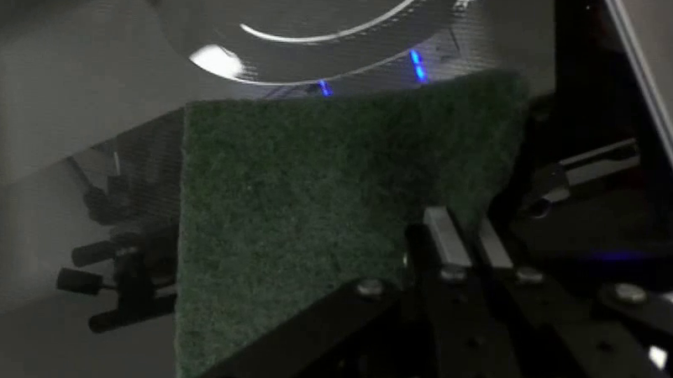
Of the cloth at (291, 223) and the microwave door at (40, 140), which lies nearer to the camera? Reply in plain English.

The cloth is nearer.

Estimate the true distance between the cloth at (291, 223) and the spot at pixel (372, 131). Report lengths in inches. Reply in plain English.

Somewhere around 1.6 in.

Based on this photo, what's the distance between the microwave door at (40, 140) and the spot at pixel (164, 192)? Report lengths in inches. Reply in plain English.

Just about 2.9 in.

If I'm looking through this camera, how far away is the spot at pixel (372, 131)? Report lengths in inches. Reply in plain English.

Maybe 7.3 in.

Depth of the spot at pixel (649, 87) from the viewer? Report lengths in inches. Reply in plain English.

Roughly 6.3 in from the viewpoint.

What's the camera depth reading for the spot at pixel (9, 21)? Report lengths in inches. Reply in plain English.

It's roughly 10.5 in from the lens.

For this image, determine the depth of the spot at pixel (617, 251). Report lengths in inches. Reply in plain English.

It's about 6.2 in away.

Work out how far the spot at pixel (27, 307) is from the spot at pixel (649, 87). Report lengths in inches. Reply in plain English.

They're about 9.4 in apart.

